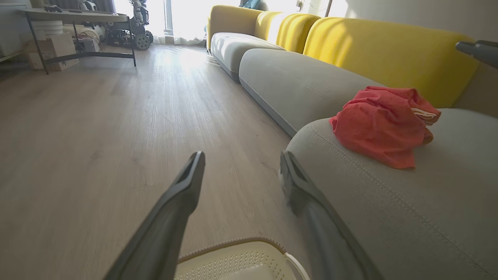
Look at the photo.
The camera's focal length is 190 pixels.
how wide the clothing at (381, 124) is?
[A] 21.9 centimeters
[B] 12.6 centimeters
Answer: A
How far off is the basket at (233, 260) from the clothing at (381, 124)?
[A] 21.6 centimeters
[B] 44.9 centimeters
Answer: B
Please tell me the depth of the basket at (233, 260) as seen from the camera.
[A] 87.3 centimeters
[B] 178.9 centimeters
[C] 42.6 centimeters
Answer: C
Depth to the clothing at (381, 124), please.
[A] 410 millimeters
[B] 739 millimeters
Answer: A
